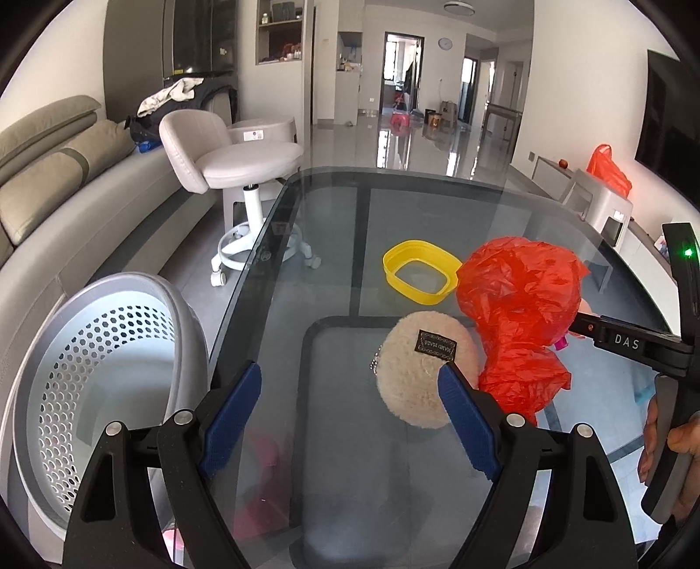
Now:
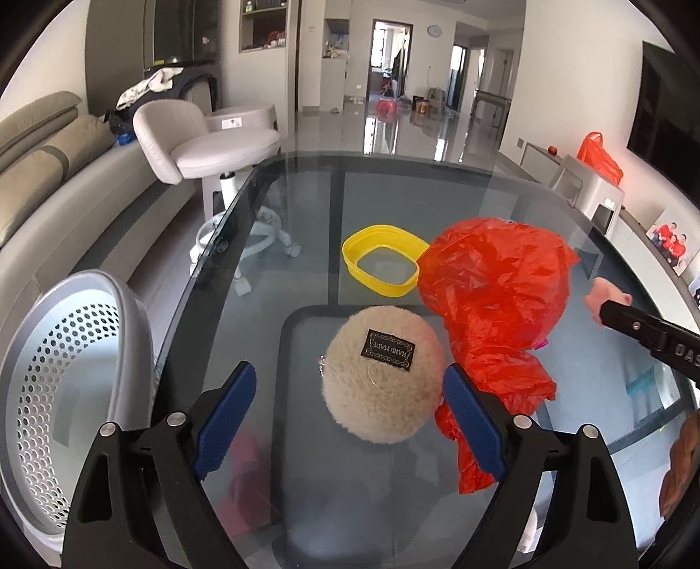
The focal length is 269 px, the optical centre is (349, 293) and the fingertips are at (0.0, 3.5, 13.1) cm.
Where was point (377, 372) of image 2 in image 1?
[429, 364]
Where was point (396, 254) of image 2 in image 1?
[428, 266]
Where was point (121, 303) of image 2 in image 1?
[173, 307]
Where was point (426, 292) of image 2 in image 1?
[463, 299]
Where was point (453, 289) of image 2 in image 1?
[486, 296]
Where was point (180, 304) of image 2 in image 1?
[228, 310]
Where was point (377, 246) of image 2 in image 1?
[411, 259]
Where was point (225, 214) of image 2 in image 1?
[258, 225]
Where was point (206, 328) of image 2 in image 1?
[252, 333]
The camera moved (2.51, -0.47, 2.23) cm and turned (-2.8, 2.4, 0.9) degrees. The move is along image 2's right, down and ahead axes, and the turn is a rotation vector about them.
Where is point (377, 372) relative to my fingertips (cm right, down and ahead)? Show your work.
Match in image 1: (429, 364)
Lens distortion: too large to triangulate
Depth by eye ≈ 11.7 cm
Right of the camera ≈ 1.2 cm
Down from the camera ≈ 3.6 cm
Offset = (right, down, depth) - fingertips = (1.2, 3.6, 11.7) - (0.0, 3.5, 13.1) = (1.2, 0.1, -1.4) cm
Between the fingers? yes
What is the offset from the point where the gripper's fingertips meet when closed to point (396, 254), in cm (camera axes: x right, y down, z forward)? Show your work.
Match in image 1: (428, 266)
Lens distortion: too large to triangulate
Depth by eye ≈ 24.3 cm
Right of the camera = (x - centre x) × depth / focal length = (396 - 349) × 24.3 / 269 = 4.2 cm
Down from the camera = (y - centre y) × depth / focal length = (254 - 293) × 24.3 / 269 = -3.5 cm
Offset = (right, down, depth) - fingertips = (4.2, -3.5, 24.3) - (0.0, 3.5, 13.1) = (4.2, -7.0, 11.2) cm
Between the fingers? no
